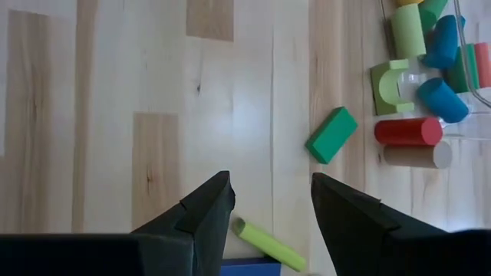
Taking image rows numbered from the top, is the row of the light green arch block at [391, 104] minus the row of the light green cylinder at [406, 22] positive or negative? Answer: positive
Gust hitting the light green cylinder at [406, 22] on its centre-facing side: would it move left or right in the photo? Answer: right
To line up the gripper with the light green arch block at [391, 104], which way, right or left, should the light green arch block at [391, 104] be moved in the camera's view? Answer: left
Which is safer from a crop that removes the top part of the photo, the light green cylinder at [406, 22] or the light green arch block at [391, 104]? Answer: the light green arch block
